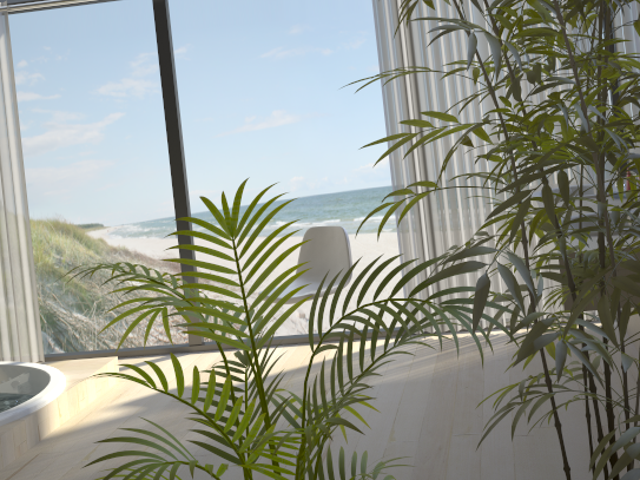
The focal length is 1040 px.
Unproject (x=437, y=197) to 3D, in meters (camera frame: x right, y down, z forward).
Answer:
(0.64, -0.23, 5.67)

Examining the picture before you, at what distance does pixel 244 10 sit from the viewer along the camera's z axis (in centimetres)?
1588

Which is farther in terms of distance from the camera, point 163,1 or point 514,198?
point 163,1

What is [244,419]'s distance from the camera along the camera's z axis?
2.03 m

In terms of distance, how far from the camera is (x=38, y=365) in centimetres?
543

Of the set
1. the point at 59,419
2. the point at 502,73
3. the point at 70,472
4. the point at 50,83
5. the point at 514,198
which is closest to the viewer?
the point at 514,198

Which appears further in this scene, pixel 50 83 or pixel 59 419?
pixel 50 83

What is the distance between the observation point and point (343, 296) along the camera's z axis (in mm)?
16379

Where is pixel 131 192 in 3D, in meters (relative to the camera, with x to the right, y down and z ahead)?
(-2.85, -0.72, 15.86)

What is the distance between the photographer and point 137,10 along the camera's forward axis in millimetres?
15641

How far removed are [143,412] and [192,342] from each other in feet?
3.88

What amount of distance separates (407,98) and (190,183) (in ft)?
35.4

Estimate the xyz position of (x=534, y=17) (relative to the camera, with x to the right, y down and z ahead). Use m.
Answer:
(0.38, -0.40, 1.83)

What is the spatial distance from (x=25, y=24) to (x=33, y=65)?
24.2 inches

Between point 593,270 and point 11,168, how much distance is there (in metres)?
4.51

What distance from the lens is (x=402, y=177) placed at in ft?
18.4

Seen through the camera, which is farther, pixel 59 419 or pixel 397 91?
pixel 397 91

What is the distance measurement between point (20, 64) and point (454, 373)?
463 inches

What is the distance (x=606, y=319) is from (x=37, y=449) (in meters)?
3.36

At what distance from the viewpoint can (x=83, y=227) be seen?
15.7 metres

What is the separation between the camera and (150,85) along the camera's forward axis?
1579 centimetres

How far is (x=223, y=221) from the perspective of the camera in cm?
188

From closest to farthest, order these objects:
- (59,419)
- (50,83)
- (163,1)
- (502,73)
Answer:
(59,419) < (502,73) < (163,1) < (50,83)
